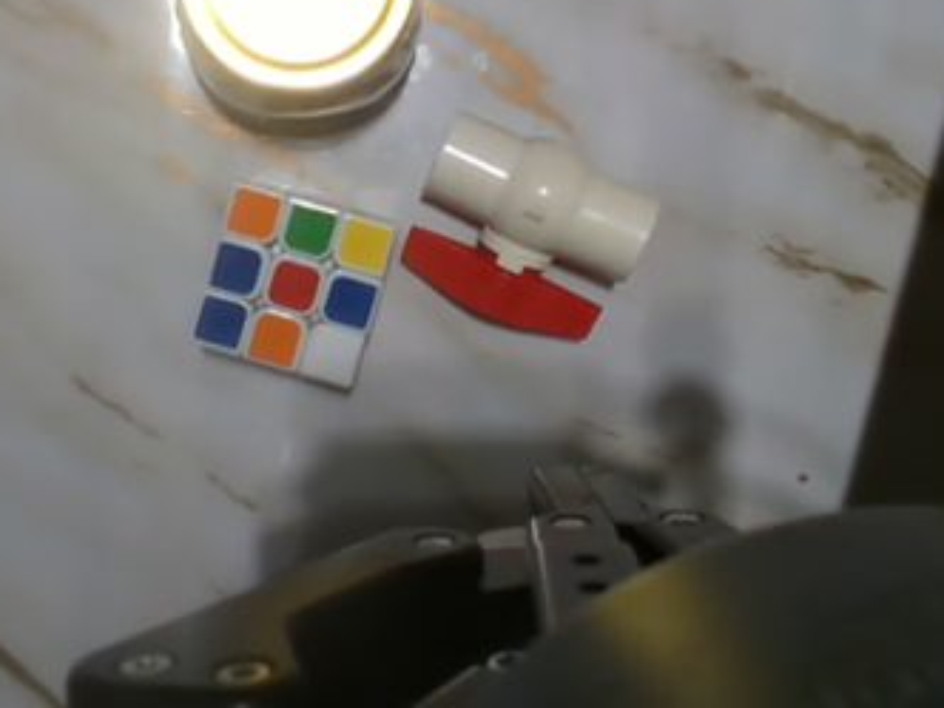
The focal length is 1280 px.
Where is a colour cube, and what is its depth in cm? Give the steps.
Pixel: (294, 294)
Opposite edges: (270, 369), (320, 203)
Span in pixels = sqrt((320 - 270)**2 + (369 - 203)**2) = 173 px
Real span ~ 5.6 cm
Distance = focal length * real span / span in pixels = 1280 * 5.6 / 173 = 41.4 cm
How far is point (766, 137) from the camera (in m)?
0.468
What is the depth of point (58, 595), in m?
0.463
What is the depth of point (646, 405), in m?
0.469
